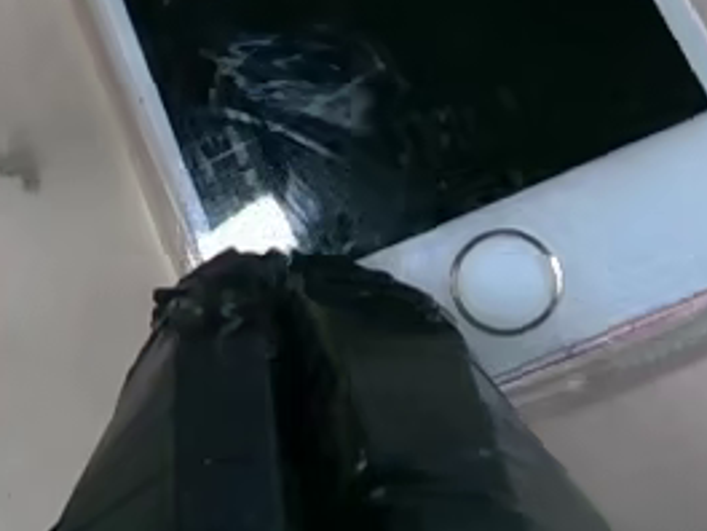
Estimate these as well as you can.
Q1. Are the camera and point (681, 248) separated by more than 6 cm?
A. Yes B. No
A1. A.

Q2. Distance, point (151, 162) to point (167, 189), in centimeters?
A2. 0.4 cm

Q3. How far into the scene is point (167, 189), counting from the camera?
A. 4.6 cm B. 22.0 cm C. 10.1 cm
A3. C.

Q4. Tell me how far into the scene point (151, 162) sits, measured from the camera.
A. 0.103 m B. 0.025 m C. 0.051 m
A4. A.

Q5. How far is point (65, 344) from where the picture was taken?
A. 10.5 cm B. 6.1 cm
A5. A.

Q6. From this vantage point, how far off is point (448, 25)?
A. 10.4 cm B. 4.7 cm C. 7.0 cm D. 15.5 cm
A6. A.

